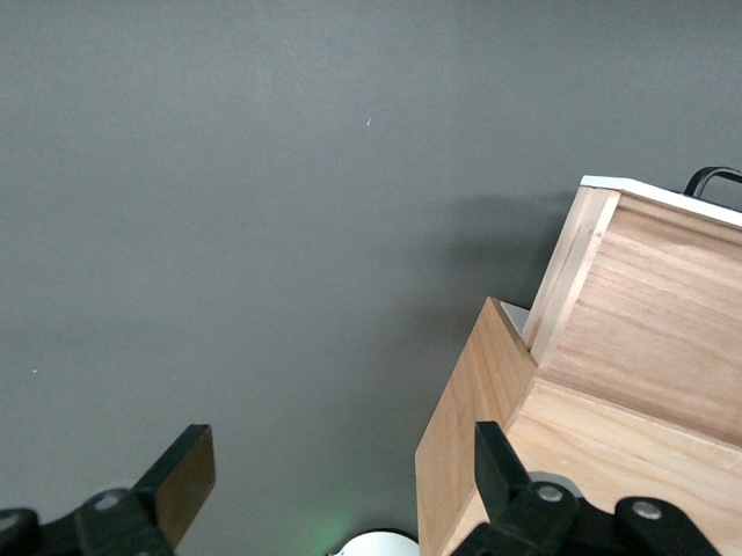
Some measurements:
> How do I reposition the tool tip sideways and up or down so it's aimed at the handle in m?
0.278 metres right; 0.125 metres up
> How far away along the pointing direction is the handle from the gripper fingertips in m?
about 0.218 metres
